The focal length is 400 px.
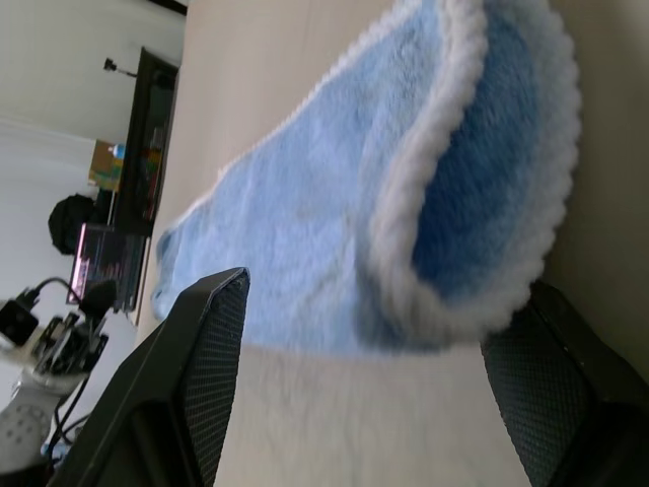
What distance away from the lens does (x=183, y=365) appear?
0.061 metres

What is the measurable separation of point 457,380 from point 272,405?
12.2 cm

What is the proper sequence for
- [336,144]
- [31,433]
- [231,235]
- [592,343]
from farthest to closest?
[31,433] → [231,235] → [336,144] → [592,343]

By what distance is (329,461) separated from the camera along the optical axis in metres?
0.149

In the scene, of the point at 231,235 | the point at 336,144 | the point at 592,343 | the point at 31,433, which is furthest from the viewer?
the point at 31,433

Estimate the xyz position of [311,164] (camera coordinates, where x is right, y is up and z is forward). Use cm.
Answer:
(-0.3, 3.1, 15.9)

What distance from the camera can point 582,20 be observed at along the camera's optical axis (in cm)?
7.8

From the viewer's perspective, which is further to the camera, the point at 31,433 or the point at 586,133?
the point at 31,433

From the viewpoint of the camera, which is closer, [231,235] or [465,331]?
[465,331]

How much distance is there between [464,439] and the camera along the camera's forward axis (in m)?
0.093

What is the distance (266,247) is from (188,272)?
17.1cm

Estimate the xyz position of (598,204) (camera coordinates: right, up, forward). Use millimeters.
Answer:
(51, 7, 73)

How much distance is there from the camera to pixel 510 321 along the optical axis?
0.074 metres

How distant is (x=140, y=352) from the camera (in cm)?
6.7

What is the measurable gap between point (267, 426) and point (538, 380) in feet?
0.522

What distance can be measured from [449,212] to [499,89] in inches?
1.00

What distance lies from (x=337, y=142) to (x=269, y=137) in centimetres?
8.8

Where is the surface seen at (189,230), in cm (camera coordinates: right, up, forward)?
(-11.2, 1.1, 34.2)

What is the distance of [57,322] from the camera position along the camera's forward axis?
0.429m

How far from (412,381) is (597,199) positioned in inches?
2.66

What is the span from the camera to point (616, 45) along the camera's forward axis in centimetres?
7.4

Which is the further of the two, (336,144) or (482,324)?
(336,144)

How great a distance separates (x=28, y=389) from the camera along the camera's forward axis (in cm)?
43.5
